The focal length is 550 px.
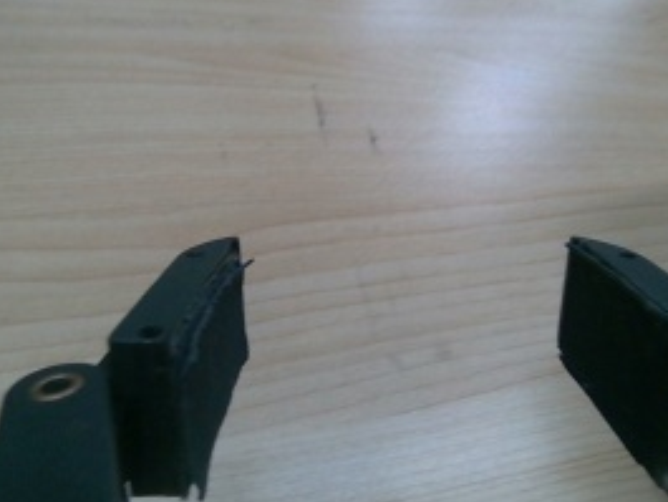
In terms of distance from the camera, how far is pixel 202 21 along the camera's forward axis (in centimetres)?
26.6

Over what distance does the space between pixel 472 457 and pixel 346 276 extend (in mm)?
69

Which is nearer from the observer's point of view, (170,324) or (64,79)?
(170,324)

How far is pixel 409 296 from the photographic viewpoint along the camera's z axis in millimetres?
185

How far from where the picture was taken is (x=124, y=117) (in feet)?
0.714

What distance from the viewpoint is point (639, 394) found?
7.9 centimetres

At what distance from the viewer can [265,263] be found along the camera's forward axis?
18.5cm

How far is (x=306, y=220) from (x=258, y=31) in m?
0.123

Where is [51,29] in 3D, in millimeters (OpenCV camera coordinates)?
(-128, -101, 246)

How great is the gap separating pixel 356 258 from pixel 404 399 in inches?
2.07

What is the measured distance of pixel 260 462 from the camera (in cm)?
14.6

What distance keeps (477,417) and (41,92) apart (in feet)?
0.674

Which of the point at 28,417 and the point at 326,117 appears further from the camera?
the point at 326,117

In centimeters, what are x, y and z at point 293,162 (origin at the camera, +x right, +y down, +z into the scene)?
(-1.6, -3.5, 21.5)

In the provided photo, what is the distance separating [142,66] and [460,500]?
211mm

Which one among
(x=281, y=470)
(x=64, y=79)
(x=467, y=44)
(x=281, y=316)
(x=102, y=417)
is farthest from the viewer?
(x=467, y=44)

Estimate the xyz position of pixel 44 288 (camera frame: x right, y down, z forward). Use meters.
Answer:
(-0.088, 0.012, 0.168)

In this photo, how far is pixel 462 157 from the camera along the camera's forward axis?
9.15 inches

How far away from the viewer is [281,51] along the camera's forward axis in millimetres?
260

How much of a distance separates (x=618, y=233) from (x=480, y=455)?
0.383 ft

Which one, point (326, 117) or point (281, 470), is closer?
point (281, 470)

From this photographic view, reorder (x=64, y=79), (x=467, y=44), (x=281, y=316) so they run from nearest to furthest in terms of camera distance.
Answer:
1. (x=281, y=316)
2. (x=64, y=79)
3. (x=467, y=44)

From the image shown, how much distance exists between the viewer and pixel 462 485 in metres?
0.149
